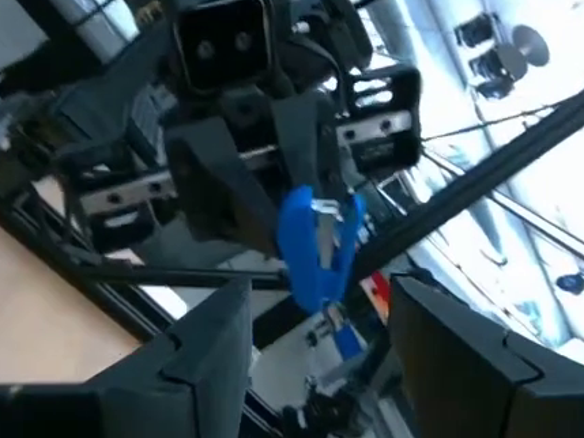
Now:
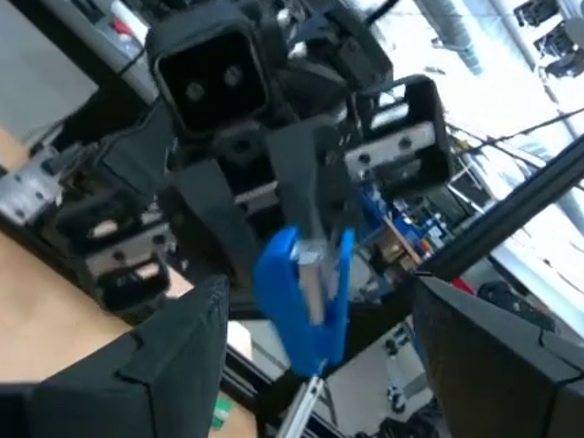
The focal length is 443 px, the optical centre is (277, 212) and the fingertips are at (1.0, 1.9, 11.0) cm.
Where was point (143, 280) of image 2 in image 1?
[131, 225]
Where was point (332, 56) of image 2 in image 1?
[323, 35]
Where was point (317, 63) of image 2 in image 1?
[312, 39]
